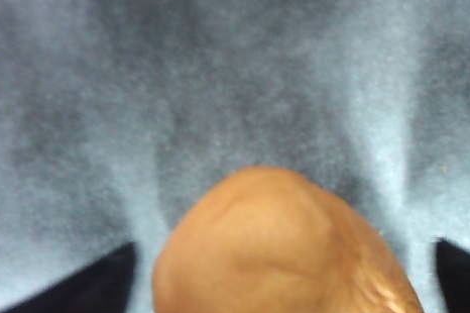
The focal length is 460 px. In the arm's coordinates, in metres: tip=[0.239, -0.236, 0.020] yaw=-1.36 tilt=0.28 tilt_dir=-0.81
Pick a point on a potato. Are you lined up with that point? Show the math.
Potato: at (294, 298)
Where the gripper would land: (285, 254)
Gap right in the picture ≈ -0.008 m
Gap up in the picture ≈ 0.008 m (measured in the arm's xy plane; from this camera angle, the point appears below the landing spot)
Picture right, in the arm's axes = (cos(yaw), sin(yaw)) = (cos(-1.36), sin(-1.36)) = (0.209, -0.978)
Picture up, in the arm's axes = (-sin(yaw), cos(yaw)) = (0.978, 0.209)
Move = gap right × picture right + gap up × picture up = -0.008 × (0.209, -0.978) + 0.008 × (0.978, 0.209) = (0.006, 0.009) m
Goal = tip + move = (0.239, -0.236) + (0.006, 0.009) = (0.245, -0.227) m
Length of the move = √(0.006² + 0.009²) = 0.011 m
Lined up (within 0.02 m)? 0.011 < 0.02, so yes
